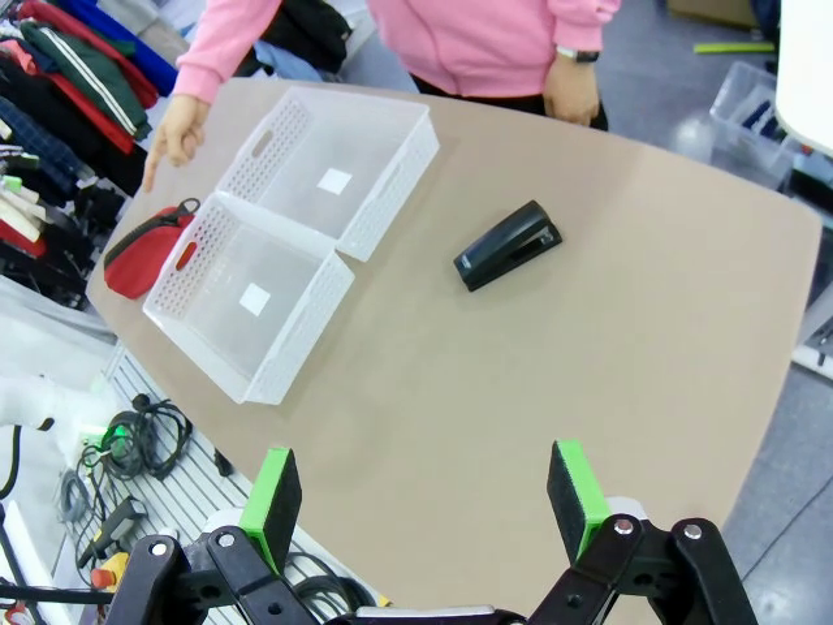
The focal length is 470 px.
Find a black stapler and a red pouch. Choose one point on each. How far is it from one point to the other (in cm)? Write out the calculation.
Black stapler: pixel (527, 233), depth ≈ 47.4 cm
Red pouch: pixel (134, 261), depth ≈ 73.3 cm
Gap in the image plane ≈ 61.6 cm
Depth gap = 73.3 - 47.4 = 25.9 cm
Straight-line distance = sqrt(gap in the image plane^2 + depth gap^2) = sqrt(61.6^2 + 25.9^2) = 66.8 cm
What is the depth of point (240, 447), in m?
0.578
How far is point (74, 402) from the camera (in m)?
0.803
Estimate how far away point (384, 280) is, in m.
0.578
